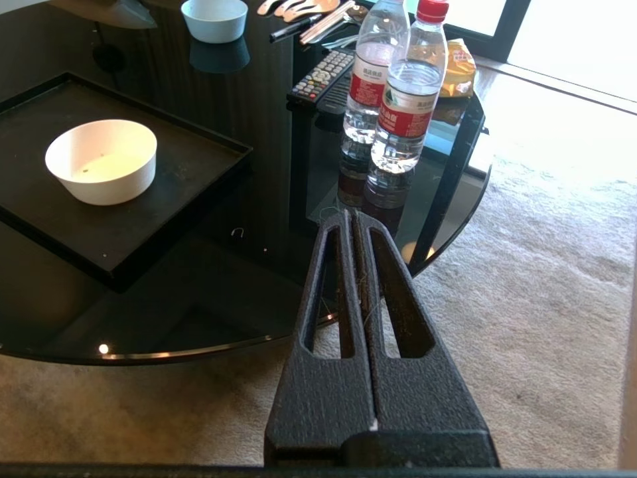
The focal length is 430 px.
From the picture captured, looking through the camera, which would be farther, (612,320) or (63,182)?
(612,320)

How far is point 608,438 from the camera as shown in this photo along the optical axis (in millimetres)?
797

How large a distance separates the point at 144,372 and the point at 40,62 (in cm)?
56.5

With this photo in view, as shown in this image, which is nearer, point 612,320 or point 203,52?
point 203,52

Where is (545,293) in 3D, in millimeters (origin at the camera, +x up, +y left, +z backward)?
(-130, -544, -1023)

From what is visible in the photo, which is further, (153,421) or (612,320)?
(612,320)

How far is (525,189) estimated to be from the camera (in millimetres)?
1273

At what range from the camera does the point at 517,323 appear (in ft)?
3.162

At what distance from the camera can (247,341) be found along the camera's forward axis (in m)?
0.387

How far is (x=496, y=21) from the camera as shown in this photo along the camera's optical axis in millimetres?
1768

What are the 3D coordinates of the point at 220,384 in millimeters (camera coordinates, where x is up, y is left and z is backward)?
(-269, 183, -791)

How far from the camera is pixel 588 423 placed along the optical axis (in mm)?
814

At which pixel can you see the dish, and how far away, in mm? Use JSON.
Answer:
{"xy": [101, 160], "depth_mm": 526}

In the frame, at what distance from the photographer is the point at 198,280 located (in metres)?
0.425

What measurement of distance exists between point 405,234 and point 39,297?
0.383m

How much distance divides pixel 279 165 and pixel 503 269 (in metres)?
0.745

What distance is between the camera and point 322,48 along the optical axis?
2.579 ft

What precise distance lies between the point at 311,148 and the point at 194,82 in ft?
0.806
